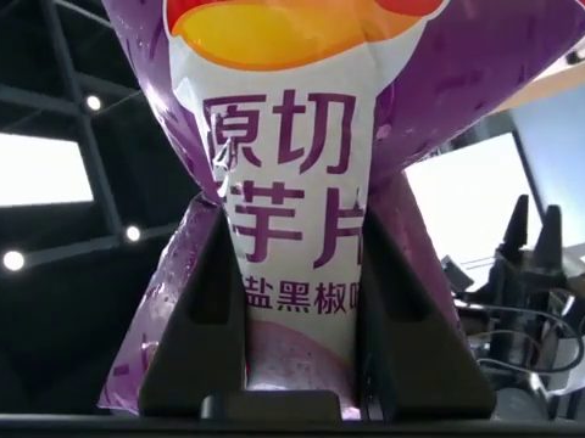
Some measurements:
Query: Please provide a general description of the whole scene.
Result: A dark gripper holds a shiny purple and white snack package with Chinese lettering close to the camera. Behind it is a dark ceiling with beams and bright lights. Dark equipment with a cable is visible on the right.
Query: So how far away from us is the surface at (354, 147) in this picture? Use a full sentence.
Result: The estimated depth of the surface at (354, 147) from the camera is 7.9 cm.
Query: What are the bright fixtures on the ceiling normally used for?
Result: Illuminating the room.
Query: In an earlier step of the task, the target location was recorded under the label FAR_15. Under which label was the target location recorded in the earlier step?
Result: FAR_15
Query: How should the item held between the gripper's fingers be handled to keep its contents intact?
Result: Grip it gently without crushing it.
